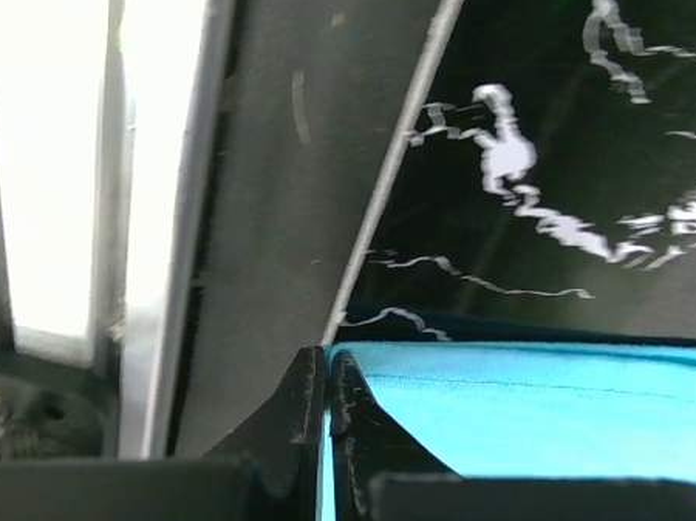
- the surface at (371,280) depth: 142mm
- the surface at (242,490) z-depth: 34mm
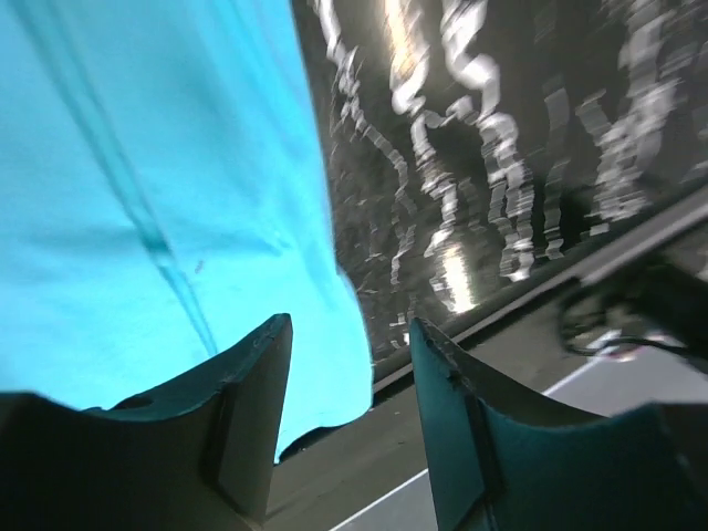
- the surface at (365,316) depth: 310mm
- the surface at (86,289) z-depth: 219mm
